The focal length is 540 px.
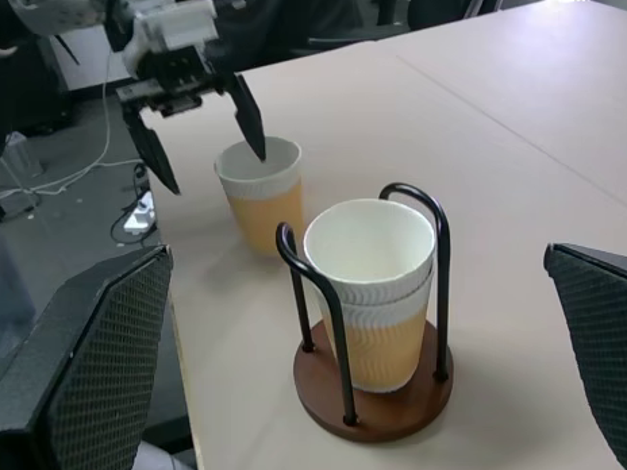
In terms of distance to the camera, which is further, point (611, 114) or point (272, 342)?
point (611, 114)

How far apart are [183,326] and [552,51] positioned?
66.0 centimetres

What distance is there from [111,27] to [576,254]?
16.58 inches

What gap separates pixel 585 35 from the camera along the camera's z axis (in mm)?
812

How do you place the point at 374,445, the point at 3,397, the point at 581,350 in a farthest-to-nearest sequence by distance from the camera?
the point at 374,445 > the point at 581,350 > the point at 3,397

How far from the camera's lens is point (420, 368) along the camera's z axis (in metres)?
0.339

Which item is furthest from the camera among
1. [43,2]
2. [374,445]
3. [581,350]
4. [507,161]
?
[507,161]

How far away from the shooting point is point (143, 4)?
1.332 ft

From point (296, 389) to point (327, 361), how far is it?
2.7cm

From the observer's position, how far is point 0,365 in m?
0.065

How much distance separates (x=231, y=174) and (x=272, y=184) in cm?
5.2

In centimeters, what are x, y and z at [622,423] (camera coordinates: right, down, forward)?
(4.7, 2.8, 8.3)

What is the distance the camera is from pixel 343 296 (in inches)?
10.44

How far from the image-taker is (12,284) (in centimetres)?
101.0

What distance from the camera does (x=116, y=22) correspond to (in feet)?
1.357

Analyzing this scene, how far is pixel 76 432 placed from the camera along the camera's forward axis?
65mm

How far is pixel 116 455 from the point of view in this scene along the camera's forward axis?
0.075 metres

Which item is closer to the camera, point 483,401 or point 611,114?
point 483,401

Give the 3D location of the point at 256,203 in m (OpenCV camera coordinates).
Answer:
(-0.045, -0.025, 0.415)

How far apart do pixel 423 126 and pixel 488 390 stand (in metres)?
0.357

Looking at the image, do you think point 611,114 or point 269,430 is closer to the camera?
point 269,430

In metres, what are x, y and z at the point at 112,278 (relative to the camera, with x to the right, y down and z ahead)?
(-0.030, 0.007, 0.080)

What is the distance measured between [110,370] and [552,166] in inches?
20.29
